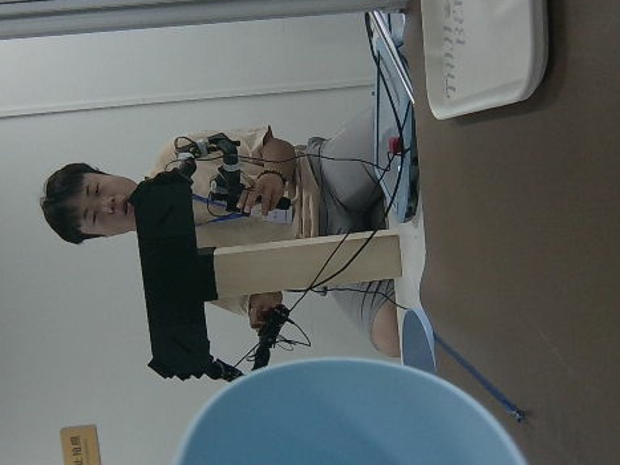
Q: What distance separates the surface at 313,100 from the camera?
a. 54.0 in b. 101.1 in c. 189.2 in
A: b
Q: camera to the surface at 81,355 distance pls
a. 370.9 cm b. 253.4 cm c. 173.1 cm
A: b
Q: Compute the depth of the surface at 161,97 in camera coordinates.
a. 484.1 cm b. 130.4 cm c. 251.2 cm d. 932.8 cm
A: c
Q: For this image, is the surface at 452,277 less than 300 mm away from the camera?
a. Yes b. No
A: b
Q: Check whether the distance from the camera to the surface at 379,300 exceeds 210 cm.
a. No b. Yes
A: a
